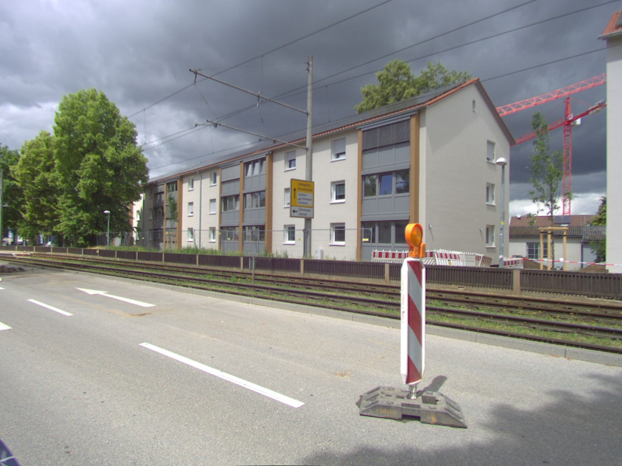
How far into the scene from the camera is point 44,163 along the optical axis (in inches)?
1698

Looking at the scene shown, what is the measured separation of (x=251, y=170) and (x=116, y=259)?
12573mm

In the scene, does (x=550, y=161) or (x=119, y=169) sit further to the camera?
(x=119, y=169)

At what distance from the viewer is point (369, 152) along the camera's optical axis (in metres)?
22.2

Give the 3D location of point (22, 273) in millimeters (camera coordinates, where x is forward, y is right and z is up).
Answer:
(17607, -13792, -1895)

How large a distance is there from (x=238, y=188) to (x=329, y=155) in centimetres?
1039

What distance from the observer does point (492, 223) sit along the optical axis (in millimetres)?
25364

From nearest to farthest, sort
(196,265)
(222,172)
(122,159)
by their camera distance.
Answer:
(196,265) < (222,172) < (122,159)

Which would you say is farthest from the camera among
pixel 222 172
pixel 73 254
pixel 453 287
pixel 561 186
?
pixel 73 254

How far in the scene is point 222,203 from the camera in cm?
3419

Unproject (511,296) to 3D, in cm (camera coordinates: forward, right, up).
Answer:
(1040, 513, -160)

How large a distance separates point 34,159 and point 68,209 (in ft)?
21.2

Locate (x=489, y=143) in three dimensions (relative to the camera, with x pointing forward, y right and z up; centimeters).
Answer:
(2558, 1131, 557)

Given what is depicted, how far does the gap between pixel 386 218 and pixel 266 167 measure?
37.9ft

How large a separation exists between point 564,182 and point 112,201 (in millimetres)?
46180

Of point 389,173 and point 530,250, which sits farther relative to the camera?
point 530,250

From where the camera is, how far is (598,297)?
10.0m

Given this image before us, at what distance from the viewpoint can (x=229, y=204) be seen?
33.3 m

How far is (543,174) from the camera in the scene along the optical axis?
13397 mm

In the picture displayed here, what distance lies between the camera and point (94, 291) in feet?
35.9

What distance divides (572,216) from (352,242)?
64678 millimetres

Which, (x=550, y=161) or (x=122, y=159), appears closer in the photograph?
(x=550, y=161)

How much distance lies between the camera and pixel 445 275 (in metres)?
12.4
